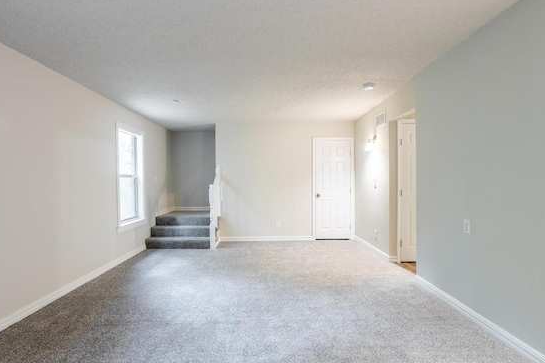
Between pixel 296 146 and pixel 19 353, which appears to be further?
pixel 296 146

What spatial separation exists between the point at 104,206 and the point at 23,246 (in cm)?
142

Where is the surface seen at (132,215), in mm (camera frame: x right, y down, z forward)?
(-2431, 592, 5209)

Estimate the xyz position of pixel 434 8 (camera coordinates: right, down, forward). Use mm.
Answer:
(1137, -1216, 2252)

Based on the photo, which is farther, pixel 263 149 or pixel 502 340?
pixel 263 149

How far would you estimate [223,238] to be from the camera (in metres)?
6.14

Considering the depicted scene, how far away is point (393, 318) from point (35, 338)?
2953 mm

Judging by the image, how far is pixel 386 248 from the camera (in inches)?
184

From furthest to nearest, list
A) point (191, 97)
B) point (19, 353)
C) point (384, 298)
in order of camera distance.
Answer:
point (191, 97)
point (384, 298)
point (19, 353)

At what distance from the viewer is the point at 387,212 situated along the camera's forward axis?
4610mm

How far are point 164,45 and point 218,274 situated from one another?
275 centimetres

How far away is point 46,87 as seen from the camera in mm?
3110

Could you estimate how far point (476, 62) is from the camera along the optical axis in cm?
266

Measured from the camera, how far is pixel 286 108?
5085 millimetres

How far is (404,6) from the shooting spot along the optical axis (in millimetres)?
2216

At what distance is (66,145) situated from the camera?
11.1 feet

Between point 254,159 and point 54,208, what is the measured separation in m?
3.65

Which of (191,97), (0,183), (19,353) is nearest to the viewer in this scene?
(19,353)

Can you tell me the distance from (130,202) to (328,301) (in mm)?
3782

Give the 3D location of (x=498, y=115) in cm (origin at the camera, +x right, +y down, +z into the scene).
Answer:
(170, -50, 240)

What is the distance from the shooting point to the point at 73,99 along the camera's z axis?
3550mm

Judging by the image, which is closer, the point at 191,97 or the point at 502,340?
the point at 502,340

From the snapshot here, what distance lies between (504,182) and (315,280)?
7.20ft
